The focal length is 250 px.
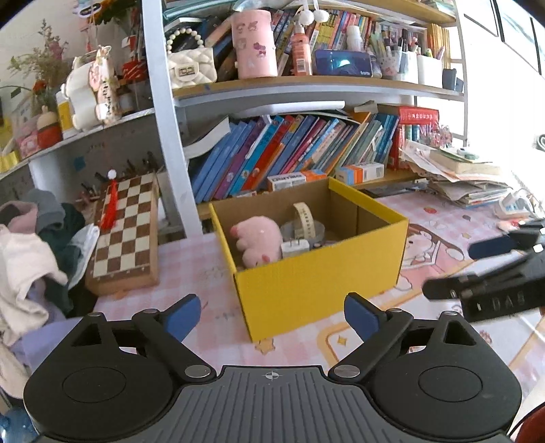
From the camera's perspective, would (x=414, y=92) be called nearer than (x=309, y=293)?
No

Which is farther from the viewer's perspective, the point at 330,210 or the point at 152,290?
the point at 330,210

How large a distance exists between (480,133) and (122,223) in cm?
113.8

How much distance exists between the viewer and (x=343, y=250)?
11.09 inches

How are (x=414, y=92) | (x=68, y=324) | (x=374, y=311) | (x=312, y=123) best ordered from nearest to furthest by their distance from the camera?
(x=374, y=311) < (x=68, y=324) < (x=312, y=123) < (x=414, y=92)

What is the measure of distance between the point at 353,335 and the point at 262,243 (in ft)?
0.642

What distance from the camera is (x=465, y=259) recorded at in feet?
1.264

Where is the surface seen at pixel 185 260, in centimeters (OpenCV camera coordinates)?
(-17.7, 5.0, 49.1)

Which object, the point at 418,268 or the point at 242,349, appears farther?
the point at 418,268

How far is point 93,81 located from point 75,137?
191 millimetres

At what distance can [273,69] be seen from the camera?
0.457 metres

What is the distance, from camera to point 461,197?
561 millimetres

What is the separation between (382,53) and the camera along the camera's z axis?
1.693 ft

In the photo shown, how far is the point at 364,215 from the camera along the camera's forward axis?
400 mm

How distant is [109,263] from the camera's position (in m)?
0.398

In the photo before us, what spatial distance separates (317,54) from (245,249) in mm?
487

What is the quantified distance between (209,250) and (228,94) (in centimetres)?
38.8

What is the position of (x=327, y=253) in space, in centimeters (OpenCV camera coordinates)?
(5.9, 2.0, 27.4)

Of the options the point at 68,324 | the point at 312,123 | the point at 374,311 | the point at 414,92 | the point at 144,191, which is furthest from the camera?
the point at 414,92

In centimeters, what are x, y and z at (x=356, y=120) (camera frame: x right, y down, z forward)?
(24.3, -33.9, 66.6)

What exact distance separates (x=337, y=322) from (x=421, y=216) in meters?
0.395

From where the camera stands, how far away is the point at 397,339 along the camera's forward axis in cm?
7.2

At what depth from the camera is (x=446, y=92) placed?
58.1 cm
